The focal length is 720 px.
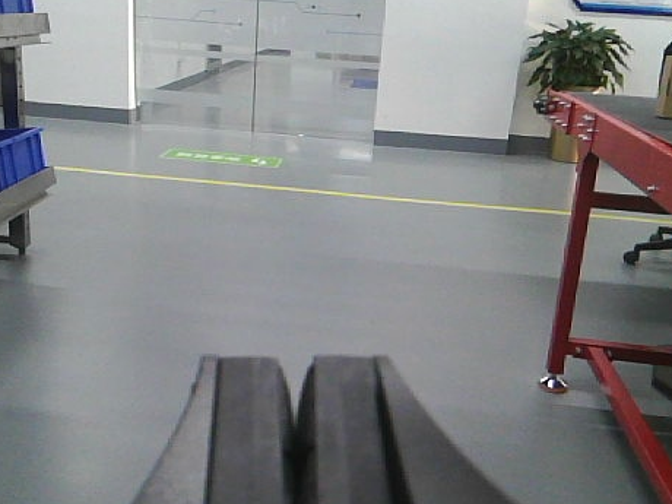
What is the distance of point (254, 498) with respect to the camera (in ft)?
0.274

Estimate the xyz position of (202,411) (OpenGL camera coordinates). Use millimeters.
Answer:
(-18, -22, -99)

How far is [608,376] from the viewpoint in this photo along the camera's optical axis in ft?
6.141

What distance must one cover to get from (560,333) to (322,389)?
202.4 centimetres

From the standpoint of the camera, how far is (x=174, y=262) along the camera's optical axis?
2.564m

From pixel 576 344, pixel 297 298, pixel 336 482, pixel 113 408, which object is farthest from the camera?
pixel 297 298

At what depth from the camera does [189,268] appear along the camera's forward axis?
252.9cm

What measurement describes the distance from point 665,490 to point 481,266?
1496mm

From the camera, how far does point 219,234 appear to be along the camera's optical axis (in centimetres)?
292.2

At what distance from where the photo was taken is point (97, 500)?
52.58 inches

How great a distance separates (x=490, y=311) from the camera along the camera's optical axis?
2.522 m

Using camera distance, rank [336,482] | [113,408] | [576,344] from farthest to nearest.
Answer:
[576,344]
[113,408]
[336,482]

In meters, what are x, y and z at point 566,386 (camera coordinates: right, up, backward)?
(0.634, -0.370, -2.068)

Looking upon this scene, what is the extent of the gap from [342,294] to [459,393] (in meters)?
0.583

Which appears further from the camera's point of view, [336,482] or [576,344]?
[576,344]

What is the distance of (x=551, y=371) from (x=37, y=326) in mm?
1435

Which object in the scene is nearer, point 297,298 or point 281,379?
point 281,379

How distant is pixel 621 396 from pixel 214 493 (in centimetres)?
187.3

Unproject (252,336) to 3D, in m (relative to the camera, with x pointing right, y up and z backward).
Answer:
(-0.238, -0.241, -2.054)

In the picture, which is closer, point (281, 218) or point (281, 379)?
point (281, 379)

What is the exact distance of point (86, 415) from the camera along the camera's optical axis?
1.591 meters

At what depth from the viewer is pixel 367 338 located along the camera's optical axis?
2.120m

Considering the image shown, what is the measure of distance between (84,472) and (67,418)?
20.2 centimetres
